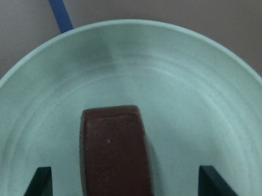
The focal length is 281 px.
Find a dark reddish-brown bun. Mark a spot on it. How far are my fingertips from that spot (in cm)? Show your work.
Where the fingertips would meet: at (123, 176), depth ≈ 16.0 cm
Dark reddish-brown bun: at (117, 159), depth ≈ 13.7 cm
Forward = object depth - fingertip depth = 13.7 - 16.0 = -2.3 cm
Right of the fingertips ≈ -0.5 cm
Down from the fingertips ≈ -1.7 cm
Straight-line distance = √(forward² + right² + down²) = √((-2.3)² + (-0.5)² + (-1.7)²) = 2.9 cm
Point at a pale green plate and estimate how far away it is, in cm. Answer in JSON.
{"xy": [179, 87], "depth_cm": 19.1}
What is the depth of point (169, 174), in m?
0.177
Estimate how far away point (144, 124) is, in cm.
18.5
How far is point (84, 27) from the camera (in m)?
0.178
